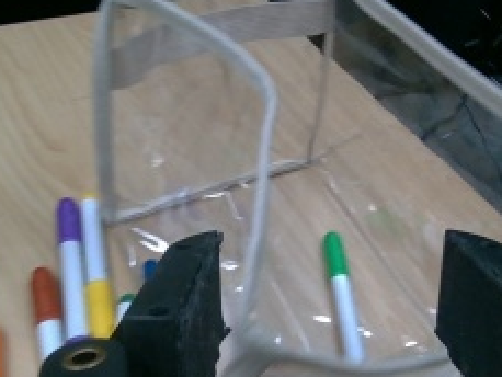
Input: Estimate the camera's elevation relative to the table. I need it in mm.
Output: The camera is at 322 mm.
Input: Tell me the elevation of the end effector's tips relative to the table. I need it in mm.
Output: The drop is 232 mm.
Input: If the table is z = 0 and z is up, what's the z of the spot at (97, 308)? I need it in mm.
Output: It's 15 mm up.
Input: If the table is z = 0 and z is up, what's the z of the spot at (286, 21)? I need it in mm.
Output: Its height is 150 mm.
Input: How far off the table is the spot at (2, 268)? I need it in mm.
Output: Its height is 0 mm.
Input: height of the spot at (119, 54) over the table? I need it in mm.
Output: Its height is 166 mm.
